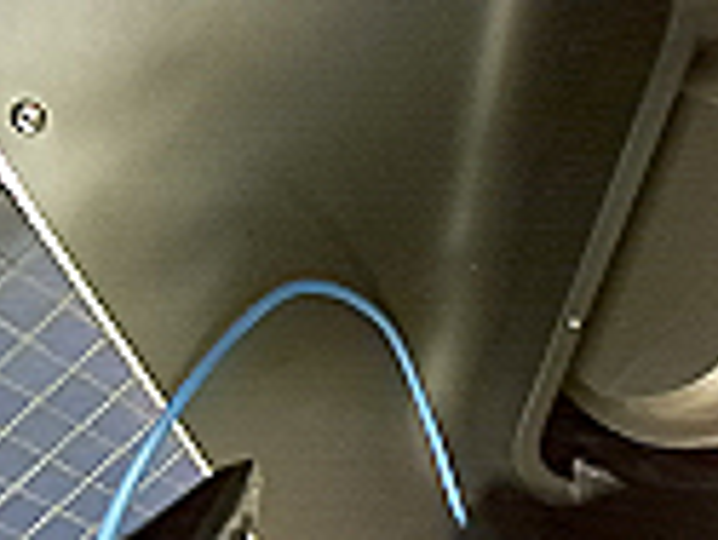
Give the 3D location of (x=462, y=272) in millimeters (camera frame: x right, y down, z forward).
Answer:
(39, 1, 200)

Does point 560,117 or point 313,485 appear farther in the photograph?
point 313,485

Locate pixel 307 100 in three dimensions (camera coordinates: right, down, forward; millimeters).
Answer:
(-17, -55, 168)

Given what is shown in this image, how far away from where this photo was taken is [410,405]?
21.1 centimetres

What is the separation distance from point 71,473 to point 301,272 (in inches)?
20.07

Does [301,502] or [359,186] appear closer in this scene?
[359,186]

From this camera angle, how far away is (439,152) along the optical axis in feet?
0.606

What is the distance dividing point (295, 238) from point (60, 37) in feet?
0.300

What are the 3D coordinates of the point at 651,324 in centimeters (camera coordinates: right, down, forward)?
(9.4, 1.8, 17.2)

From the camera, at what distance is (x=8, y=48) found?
0.457 ft

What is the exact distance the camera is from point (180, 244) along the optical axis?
16.8 centimetres

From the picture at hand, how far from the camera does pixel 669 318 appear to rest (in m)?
0.167

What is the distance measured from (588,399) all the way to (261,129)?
15.1 centimetres

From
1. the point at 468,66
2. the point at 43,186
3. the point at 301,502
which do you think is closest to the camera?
the point at 43,186

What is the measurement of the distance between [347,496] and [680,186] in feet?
0.560

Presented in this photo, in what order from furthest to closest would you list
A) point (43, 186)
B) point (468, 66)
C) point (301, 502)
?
point (301, 502)
point (468, 66)
point (43, 186)

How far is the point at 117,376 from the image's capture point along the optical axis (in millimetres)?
509

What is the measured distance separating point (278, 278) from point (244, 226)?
2.2 cm

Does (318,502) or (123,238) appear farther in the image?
(318,502)

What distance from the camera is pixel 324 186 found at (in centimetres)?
17.7

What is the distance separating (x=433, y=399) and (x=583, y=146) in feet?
0.365

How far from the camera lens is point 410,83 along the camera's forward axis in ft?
0.578

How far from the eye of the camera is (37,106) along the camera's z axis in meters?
0.145
